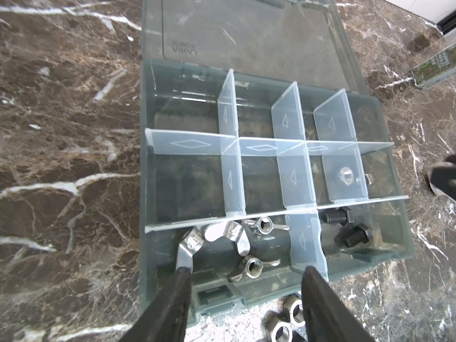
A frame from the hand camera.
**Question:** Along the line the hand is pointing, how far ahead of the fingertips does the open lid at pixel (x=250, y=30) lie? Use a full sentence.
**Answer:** Along where the gripper points, the separation between its tips and the open lid at pixel (x=250, y=30) is 26.8 cm.

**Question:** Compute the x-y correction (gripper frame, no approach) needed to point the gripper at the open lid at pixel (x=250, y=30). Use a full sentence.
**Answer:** The alignment correction needed for the open lid at pixel (x=250, y=30) in the gripper frame is 1.0 cm to the right and 12.6 cm up.

